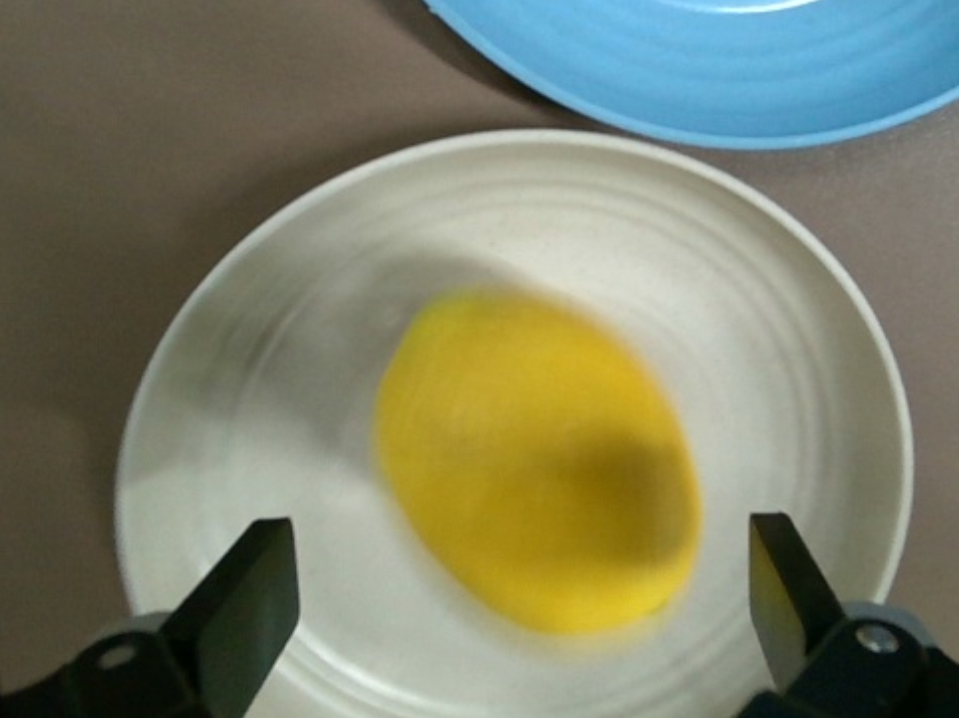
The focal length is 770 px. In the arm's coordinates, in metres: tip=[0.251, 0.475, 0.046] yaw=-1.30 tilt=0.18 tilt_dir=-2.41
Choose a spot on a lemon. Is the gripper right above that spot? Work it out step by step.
Lemon: at (542, 462)
Where the gripper would land: (521, 437)
Gap right in the image ≈ 0.005 m
Gap up in the image ≈ -0.008 m
Image right, in the arm's axes = (cos(yaw), sin(yaw)) = (cos(-1.30), sin(-1.30)) = (0.267, -0.964)
Image up, in the arm's axes = (-sin(yaw), cos(yaw)) = (0.964, 0.267)
Move = gap right * image right + gap up * image up = 0.005 * (0.267, -0.964) + (-0.008) * (0.964, 0.267) = (-0.006, -0.007) m
Target = tip + move = (0.251, 0.475) + (-0.006, -0.007) = (0.245, 0.468) m
Distance to move = sqrt((-0.006)^2 + (-0.007)^2) = 0.009 m
Lined up (within 0.02 m)? 0.009 < 0.02, so yes
